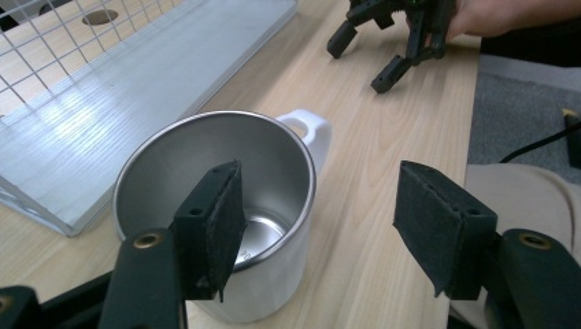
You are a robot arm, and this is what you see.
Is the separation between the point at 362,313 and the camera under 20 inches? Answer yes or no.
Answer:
Yes
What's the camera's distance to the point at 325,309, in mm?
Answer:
189
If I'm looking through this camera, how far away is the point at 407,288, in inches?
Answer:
8
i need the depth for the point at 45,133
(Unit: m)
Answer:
0.27
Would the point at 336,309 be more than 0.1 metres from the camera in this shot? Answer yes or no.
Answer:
Yes
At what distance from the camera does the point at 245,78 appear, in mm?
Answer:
337
